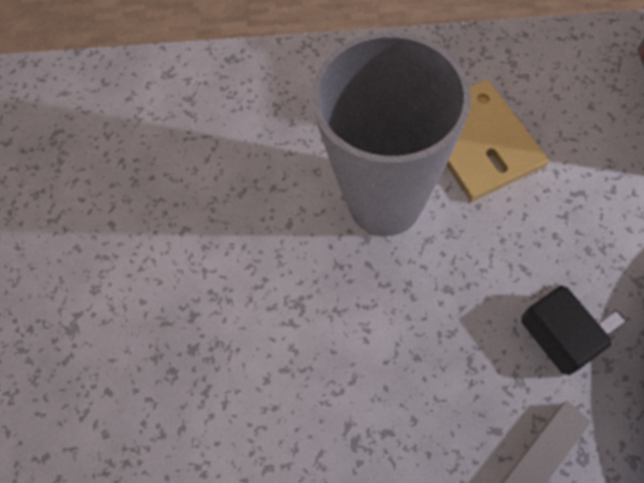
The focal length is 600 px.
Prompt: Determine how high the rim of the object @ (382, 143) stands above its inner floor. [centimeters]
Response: roughly 11 cm

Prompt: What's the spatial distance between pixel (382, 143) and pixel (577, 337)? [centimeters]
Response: roughly 15 cm

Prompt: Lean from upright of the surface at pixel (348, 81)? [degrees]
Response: roughly 6°

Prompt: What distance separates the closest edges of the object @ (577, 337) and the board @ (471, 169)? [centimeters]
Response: roughly 7 cm

